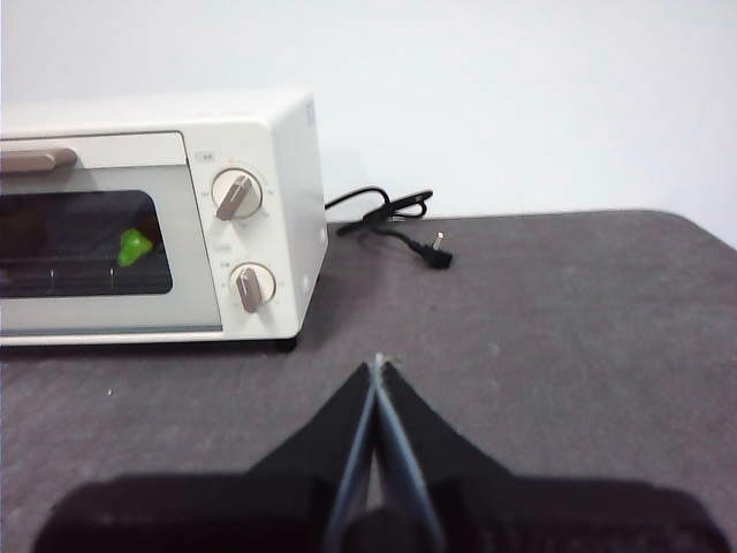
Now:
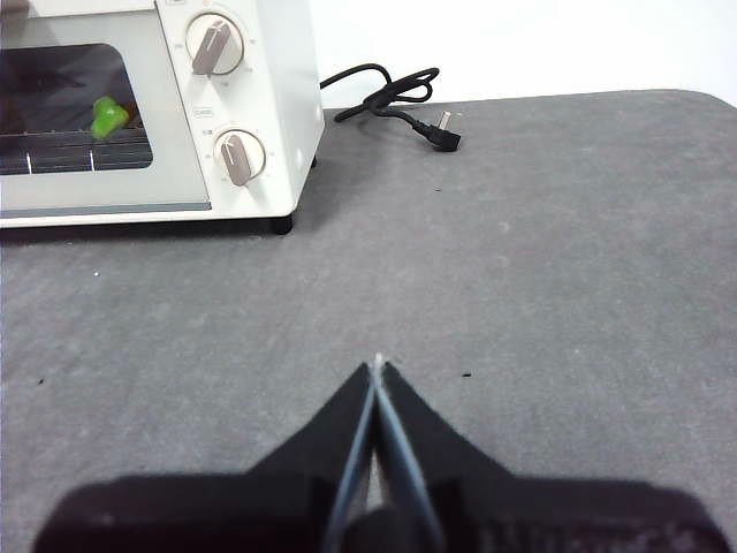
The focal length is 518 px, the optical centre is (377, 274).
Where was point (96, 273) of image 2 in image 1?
[109, 392]
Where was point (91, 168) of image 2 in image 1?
[112, 292]
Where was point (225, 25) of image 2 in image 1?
[247, 180]
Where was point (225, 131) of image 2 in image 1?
[240, 264]
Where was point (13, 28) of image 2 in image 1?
[59, 176]
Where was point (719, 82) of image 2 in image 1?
[689, 204]
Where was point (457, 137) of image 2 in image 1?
[449, 257]
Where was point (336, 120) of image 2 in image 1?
[338, 234]
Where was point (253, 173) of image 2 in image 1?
[264, 300]
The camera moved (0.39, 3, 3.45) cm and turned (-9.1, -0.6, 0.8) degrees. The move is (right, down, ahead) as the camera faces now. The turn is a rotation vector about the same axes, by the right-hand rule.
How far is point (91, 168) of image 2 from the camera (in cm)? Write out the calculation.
Match in image 1: (112, 292)
Lens distortion: small
Corrected for the turn = (112, 292) rotated by (9.1, 0.6, -0.8) degrees = (117, 213)
Shift in y = 213 - 168 = 45 px
Pixels from centre = 213 - 274 = -61 px
Depth = (focal length * move down - pixels from centre * move ahead) / shift = (518 * 3 - (-61) * 3.45) / 45 = (1554 - (-210.45)) / 45 = 1764.45 / 45 = 39.2 cm
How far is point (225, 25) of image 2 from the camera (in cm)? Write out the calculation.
Match in image 1: (247, 180)
Lens distortion: small
Corrected for the turn = (247, 180) rotated by (9.1, 0.6, -0.8) degrees = (245, 94)
Shift in y = 94 - 25 = 69 px
Pixels from centre = 94 - 274 = -180 px
Depth = (focal length * move down - pixels from centre * move ahead) / shift = (518 * 3 - (-180) * 3.45) / 69 = (1554 - (-621)) / 69 = 2175 / 69 = 31.5 cm
